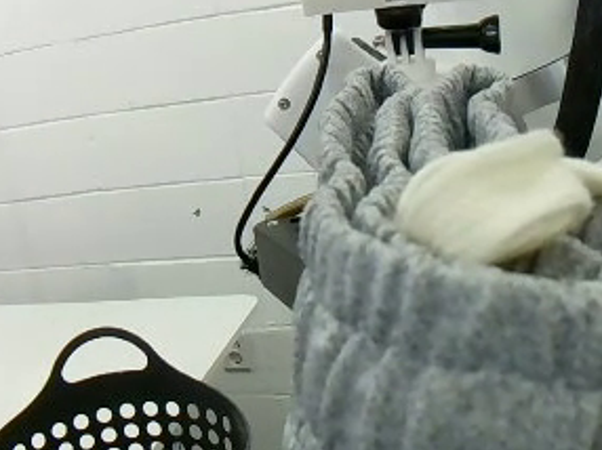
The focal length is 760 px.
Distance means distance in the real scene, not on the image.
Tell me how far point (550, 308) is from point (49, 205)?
76.45 inches

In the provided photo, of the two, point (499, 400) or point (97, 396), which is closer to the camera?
point (499, 400)

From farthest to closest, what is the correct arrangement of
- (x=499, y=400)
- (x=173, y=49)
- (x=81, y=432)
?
(x=173, y=49)
(x=81, y=432)
(x=499, y=400)

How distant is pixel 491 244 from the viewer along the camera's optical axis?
81 millimetres

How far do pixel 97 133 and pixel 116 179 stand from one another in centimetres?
12.4

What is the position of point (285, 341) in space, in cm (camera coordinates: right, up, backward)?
(-4.2, -29.8, -193.5)

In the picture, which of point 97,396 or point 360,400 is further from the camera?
point 97,396

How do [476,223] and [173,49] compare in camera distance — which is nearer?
[476,223]

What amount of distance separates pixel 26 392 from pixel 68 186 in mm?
838

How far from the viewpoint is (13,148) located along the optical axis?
1.873 m

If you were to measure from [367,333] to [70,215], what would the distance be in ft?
6.241

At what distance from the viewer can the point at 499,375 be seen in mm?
74

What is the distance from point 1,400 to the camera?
3.655ft

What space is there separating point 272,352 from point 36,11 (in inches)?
41.84

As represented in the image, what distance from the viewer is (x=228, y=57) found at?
5.748 feet

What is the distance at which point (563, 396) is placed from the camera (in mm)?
73

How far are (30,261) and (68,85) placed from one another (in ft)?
1.571

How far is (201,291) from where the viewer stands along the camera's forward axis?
1.884 m

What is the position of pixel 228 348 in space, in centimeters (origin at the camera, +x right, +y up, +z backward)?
(-12.1, -20.1, -123.8)

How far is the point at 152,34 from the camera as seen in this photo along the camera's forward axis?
176.4cm

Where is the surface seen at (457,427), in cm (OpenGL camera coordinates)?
(1.6, -2.1, -7.5)

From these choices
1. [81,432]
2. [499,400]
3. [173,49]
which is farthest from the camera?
[173,49]

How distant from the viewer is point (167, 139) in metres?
1.808
